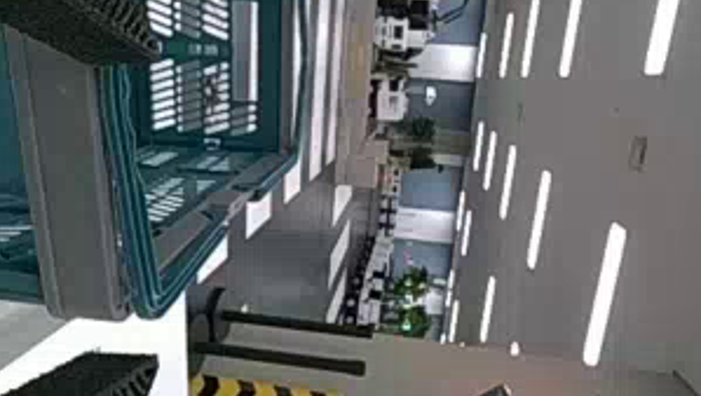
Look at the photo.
[request] What's the range from the camera to the spot at pixel x=195, y=317?
[reply] ~2.51 meters
[request] what is distance of the spot at pixel x=69, y=221 to the camera
[reply] ~0.20 meters
[request] Need depth of the spot at pixel x=390, y=369 from the camera.
[reply] ~2.81 meters
[request] From this vantage point, how far off is the spot at pixel x=355, y=357?
[reply] ~2.90 meters
[request] I'd like the distance from the camera to the spot at pixel x=493, y=282.
[reply] ~8.61 meters
[request] What is the Euclidean distance between the spot at pixel x=390, y=369 and the spot at pixel x=493, y=282?
[reply] ~6.22 meters
[request] Tell me the distance from the viewpoint to the spot at pixel x=240, y=317.
[reply] ~2.86 meters
[request] Please give distance of the spot at pixel x=69, y=221 from the spot at pixel x=669, y=366.
[reply] ~3.68 meters
